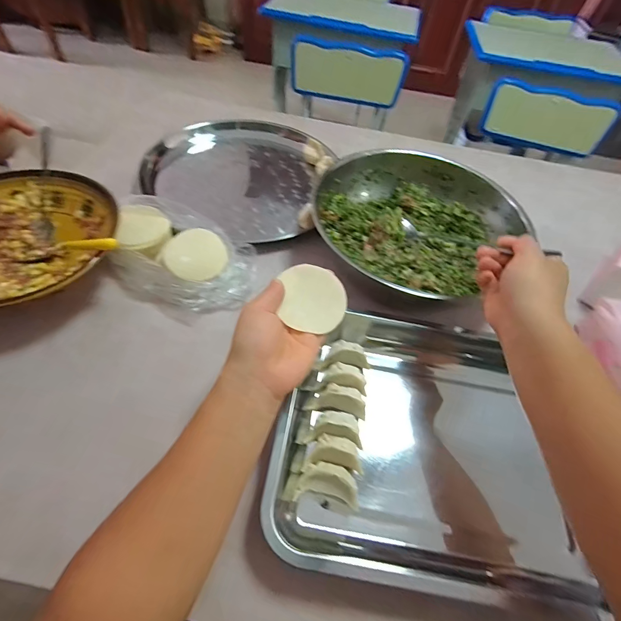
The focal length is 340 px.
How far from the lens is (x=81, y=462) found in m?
0.35

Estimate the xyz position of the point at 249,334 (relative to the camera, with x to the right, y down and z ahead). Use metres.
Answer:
(-0.051, 0.020, 0.286)

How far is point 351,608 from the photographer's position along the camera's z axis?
0.956 feet

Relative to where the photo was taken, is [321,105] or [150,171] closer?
[150,171]

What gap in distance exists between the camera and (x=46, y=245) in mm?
454

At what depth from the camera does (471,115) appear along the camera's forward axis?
1.37 meters

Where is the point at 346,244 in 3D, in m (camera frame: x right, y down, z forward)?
(0.053, -0.096, 0.499)

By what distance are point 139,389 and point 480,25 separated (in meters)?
1.85

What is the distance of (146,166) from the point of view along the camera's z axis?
1.863ft

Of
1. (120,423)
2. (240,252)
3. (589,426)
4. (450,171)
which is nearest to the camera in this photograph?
(589,426)

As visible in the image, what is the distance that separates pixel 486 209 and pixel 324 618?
56.9cm

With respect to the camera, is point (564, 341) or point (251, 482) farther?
point (251, 482)

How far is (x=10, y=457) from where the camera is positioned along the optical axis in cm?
34.1

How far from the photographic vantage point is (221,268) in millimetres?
454

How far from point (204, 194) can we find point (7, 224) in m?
0.27

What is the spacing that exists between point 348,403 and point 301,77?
1205mm

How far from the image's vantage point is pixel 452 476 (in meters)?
0.47

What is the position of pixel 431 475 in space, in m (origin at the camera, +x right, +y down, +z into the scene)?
(0.171, 0.233, 0.482)

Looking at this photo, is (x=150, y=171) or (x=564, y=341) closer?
(x=564, y=341)

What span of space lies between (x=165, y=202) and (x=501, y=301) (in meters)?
0.45

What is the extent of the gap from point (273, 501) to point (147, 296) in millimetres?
297

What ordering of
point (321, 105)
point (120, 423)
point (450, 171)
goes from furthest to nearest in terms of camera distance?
1. point (321, 105)
2. point (450, 171)
3. point (120, 423)

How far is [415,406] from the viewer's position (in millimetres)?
536
